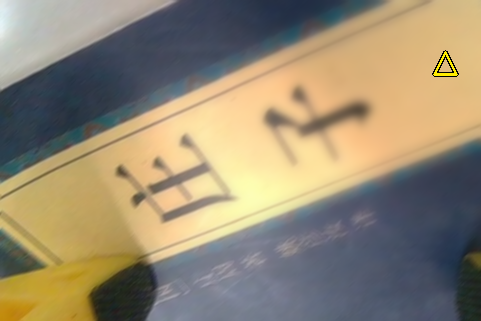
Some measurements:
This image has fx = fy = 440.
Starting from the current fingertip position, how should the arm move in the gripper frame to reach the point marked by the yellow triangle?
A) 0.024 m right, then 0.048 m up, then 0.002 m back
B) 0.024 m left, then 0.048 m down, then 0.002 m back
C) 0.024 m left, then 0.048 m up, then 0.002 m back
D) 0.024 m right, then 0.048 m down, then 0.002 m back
A
